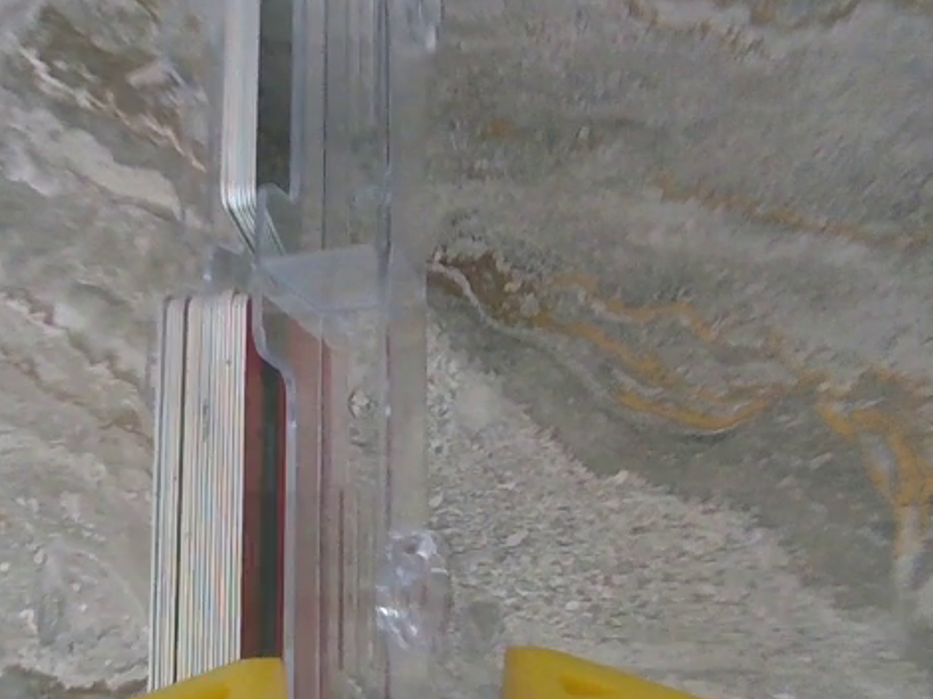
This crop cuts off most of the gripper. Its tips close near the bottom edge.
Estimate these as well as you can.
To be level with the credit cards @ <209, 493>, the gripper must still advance 2.8 cm.
